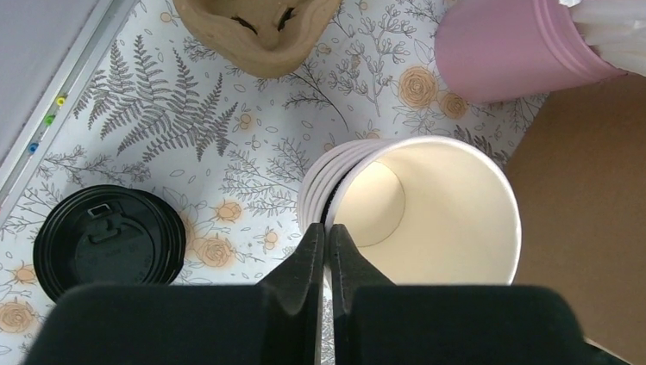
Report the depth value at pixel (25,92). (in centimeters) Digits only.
30.7
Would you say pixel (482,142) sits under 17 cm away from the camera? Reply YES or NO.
NO
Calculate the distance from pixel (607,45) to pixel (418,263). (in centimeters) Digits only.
15.2
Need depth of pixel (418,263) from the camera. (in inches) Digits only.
7.9
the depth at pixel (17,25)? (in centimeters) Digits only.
29.7
